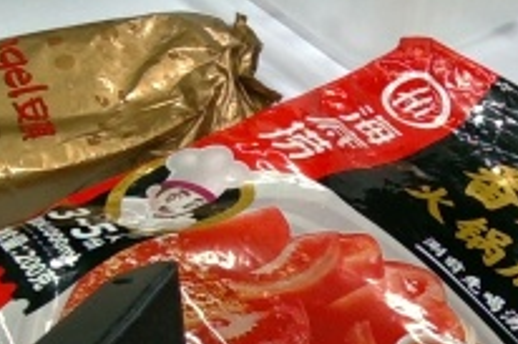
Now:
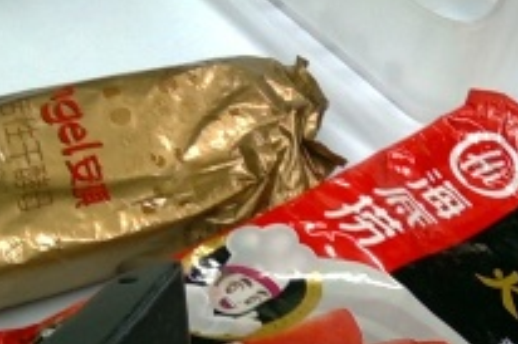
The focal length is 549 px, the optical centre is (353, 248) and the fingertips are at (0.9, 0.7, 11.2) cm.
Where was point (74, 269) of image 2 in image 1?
[23, 198]
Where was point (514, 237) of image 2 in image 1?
[442, 160]
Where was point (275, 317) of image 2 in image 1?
[209, 215]
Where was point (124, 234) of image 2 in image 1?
[70, 164]
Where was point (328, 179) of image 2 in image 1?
[263, 111]
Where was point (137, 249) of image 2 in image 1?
[83, 177]
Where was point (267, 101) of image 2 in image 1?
[204, 44]
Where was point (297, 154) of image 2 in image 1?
[234, 89]
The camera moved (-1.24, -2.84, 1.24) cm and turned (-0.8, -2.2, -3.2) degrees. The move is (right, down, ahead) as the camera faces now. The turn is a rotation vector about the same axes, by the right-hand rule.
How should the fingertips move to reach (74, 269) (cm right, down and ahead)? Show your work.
In image 1: (23, 198)
Lens distortion: small
Corrected for the turn = (23, 198) rotated by (0.8, 2.2, 3.2) degrees = (54, 174)
Disparity in y = 174 - 269 = -95 px
Pixels from centre = 174 - 248 = -74 px
Depth = (focal length * move down - pixels from centre * move ahead) / disparity = (549 * (-2.84) - (-74) * 1.24) / (-95) = (-1559.16 - (-91.76)) / (-95) = -1467.4 / (-95) = 15.4 cm
Right of the camera = (x - centre x) * depth / focal length = (74 - 353) * 15.4 / 549 = -7.8 cm
Down from the camera = (y - centre y) * depth / focal length = (269 - 248) * 15.4 / 549 = 0.6 cm
Offset = (right, down, depth) - fingertips = (-7.8, 0.6, 15.4) - (0.9, 0.7, 11.2) = (-8.7, -0.1, 4.2) cm
Between the fingers? no
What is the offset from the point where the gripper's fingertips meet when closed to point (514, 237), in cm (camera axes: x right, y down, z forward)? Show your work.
In image 1: (442, 160)
Lens distortion: small
Corrected for the turn = (442, 160) rotated by (0.8, 2.2, 3.2) degrees = (469, 157)
Disparity in y = 157 - 237 = -80 px
Pixels from centre = 157 - 248 = -91 px
Depth = (focal length * move down - pixels from centre * move ahead) / disparity = (549 * (-2.84) - (-91) * 1.24) / (-80) = (-1559.16 - (-112.84)) / (-80) = -1446.32 / (-80) = 18.1 cm
Right of the camera = (x - centre x) * depth / focal length = (514 - 353) * 18.1 / 549 = 5.3 cm
Down from the camera = (y - centre y) * depth / focal length = (237 - 248) * 18.1 / 549 = -0.4 cm
Offset = (right, down, depth) - fingertips = (5.3, -0.4, 18.1) - (0.9, 0.7, 11.2) = (4.4, -1.1, 6.9) cm
Between the fingers? no
